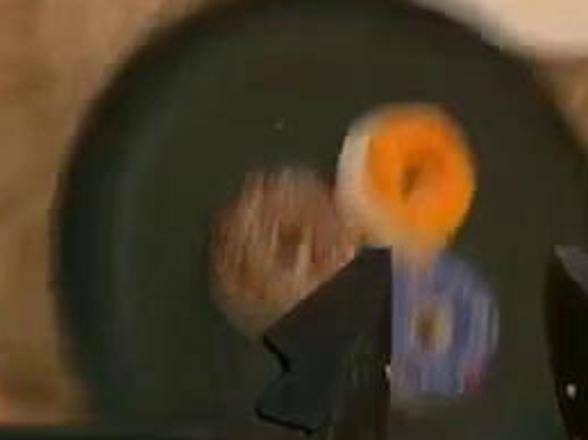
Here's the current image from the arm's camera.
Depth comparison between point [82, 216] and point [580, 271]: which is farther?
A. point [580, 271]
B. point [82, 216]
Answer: B.
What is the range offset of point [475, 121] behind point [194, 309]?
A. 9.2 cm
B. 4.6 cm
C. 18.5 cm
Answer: B.
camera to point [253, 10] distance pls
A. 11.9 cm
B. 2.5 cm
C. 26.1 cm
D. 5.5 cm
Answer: C.
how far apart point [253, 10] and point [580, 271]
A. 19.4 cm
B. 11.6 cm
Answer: A.
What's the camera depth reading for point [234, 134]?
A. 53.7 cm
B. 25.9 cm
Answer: B.
